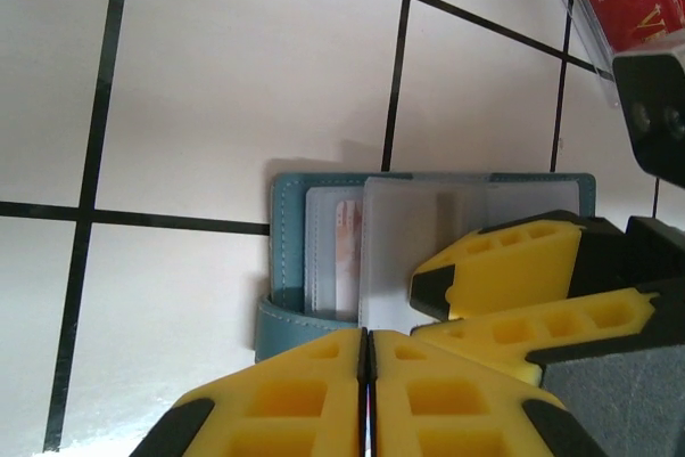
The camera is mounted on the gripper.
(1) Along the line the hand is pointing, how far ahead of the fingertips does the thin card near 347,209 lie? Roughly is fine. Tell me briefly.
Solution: Roughly 7cm.
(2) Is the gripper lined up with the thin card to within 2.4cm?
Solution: Yes.
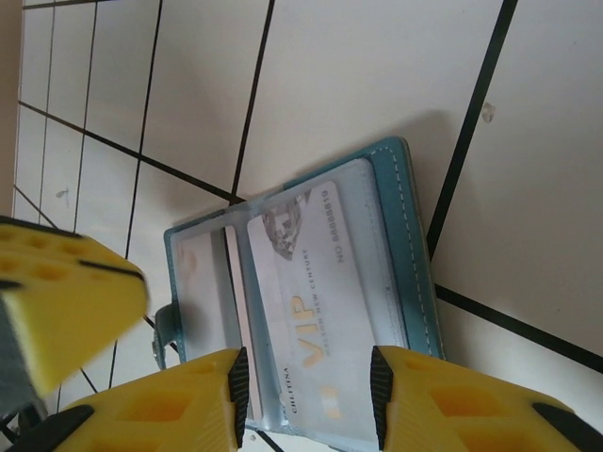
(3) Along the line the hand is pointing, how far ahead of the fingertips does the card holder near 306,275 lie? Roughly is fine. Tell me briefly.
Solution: Roughly 5cm.
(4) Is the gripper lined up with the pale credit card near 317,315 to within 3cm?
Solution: Yes.
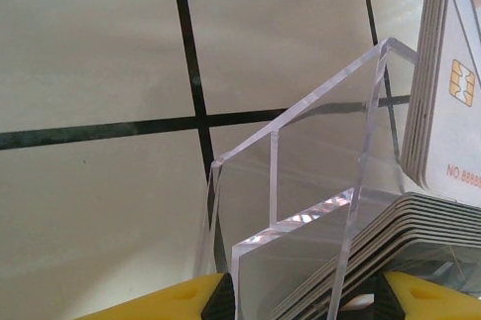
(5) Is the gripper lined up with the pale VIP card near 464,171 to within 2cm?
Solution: No.
